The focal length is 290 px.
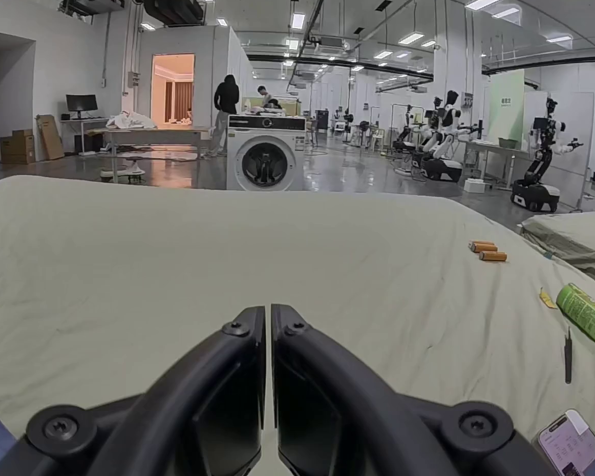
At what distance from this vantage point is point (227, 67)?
5977 mm

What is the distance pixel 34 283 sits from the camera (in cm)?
36.4

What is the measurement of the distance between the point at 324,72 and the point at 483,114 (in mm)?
4598

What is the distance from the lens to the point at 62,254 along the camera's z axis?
0.468 meters

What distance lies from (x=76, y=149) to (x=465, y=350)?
22.262 ft

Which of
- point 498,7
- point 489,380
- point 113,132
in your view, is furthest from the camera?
point 498,7

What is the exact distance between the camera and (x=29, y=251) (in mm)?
441

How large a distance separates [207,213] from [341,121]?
25.674ft

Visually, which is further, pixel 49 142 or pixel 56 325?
pixel 49 142

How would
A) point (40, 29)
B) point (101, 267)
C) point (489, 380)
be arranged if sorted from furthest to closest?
point (40, 29) → point (101, 267) → point (489, 380)

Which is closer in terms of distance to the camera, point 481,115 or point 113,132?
point 113,132

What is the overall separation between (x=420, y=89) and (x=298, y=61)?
3737mm

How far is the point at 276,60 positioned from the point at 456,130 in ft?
18.715

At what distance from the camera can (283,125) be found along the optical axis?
2.031 metres

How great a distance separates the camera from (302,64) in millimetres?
7434

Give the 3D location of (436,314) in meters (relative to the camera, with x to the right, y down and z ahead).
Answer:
(0.220, 0.128, 0.430)

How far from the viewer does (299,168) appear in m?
2.185

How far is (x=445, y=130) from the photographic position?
173.75 inches

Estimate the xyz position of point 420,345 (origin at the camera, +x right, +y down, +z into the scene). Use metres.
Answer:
(0.167, 0.152, 0.368)

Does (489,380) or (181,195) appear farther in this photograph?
(181,195)

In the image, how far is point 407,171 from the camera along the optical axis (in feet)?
17.262

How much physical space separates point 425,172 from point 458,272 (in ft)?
15.284

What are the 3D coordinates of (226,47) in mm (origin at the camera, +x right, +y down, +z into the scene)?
(-1668, -4500, 5765)
